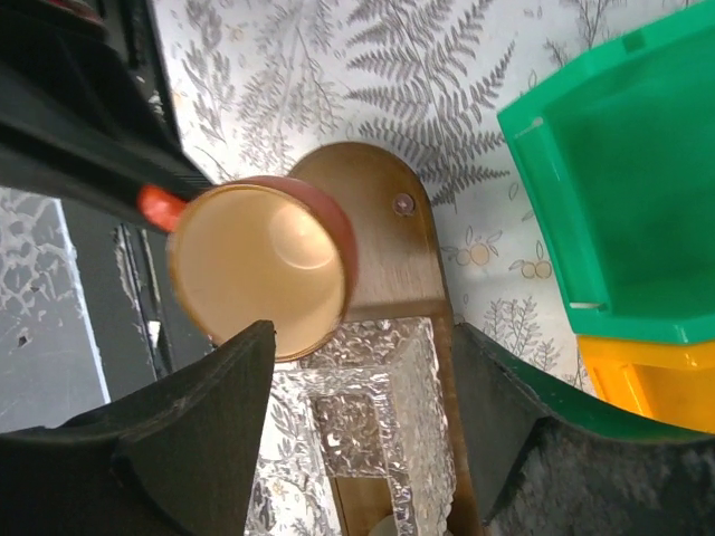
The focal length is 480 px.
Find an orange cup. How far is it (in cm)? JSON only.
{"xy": [263, 239], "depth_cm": 16.3}
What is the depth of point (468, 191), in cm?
28.1
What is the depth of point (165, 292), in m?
0.37
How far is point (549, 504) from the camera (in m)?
0.07
